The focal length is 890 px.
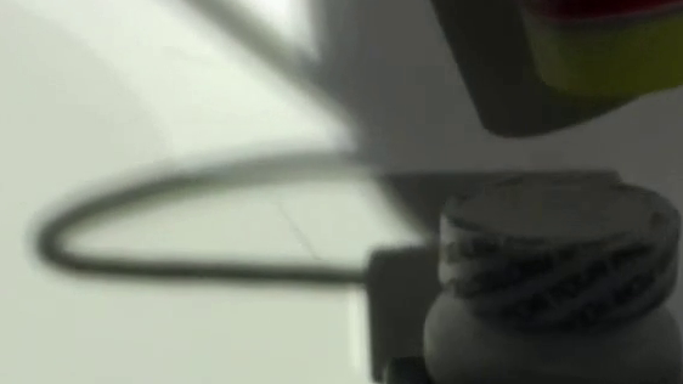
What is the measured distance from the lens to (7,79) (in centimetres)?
18.7

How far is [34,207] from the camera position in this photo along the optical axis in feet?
0.644

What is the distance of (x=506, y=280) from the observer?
136 millimetres

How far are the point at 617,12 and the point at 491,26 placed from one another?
4.1cm

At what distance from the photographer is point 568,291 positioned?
0.133 meters

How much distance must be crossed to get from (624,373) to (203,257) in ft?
0.314

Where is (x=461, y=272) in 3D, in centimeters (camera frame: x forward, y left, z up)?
(14.2, -1.9, -1.3)

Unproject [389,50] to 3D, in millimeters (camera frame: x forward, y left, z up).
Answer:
(172, -9, 26)

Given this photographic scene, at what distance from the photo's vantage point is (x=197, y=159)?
0.610 feet

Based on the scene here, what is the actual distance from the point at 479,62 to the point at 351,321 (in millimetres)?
62

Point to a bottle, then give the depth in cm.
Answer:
(560, 350), 13.5 cm

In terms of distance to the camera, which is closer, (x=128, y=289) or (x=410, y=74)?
(x=410, y=74)

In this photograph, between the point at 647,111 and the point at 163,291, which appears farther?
the point at 163,291

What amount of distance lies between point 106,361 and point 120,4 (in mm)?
82

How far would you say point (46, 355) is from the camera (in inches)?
8.27

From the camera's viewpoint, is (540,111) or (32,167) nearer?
(540,111)

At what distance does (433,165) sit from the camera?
0.178 metres

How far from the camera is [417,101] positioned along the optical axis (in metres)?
0.174
